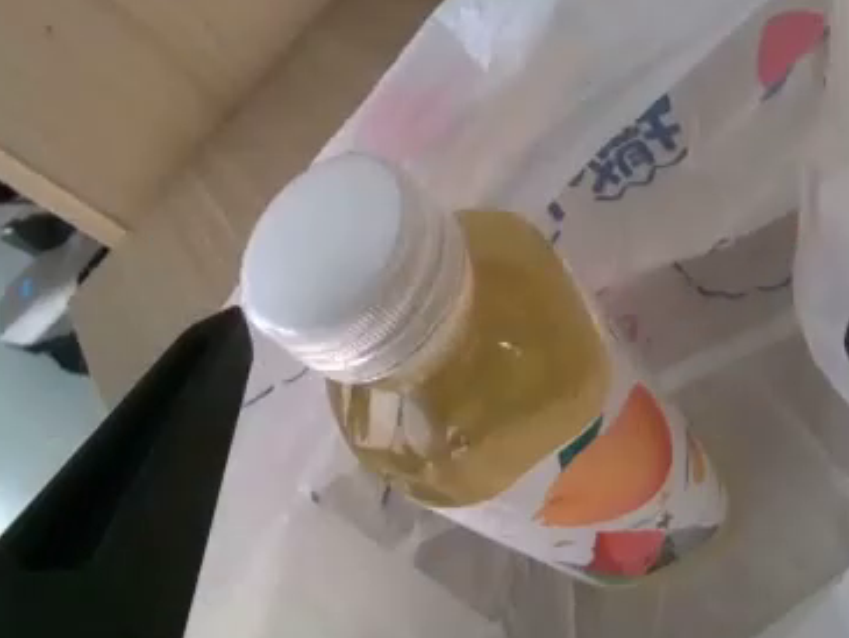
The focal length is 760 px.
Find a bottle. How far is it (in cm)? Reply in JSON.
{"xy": [501, 413], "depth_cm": 14.1}
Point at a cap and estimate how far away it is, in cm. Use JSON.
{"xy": [357, 278], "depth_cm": 12.1}
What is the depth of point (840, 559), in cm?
22.5
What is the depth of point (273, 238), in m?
0.14
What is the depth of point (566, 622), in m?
0.26
